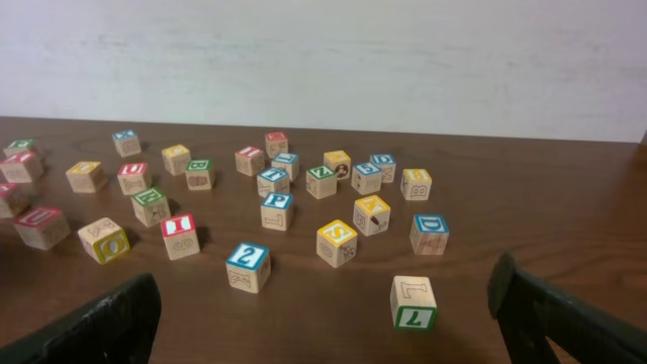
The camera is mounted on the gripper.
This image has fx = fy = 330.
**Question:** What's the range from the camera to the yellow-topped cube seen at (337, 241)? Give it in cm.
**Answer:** 30.6 cm

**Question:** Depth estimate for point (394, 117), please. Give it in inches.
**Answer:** 23.3 in

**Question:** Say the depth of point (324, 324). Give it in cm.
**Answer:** 26.7 cm

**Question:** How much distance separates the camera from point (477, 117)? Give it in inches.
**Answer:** 23.0 in

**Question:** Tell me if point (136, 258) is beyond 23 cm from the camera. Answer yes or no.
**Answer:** yes

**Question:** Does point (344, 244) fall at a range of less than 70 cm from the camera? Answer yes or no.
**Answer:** yes

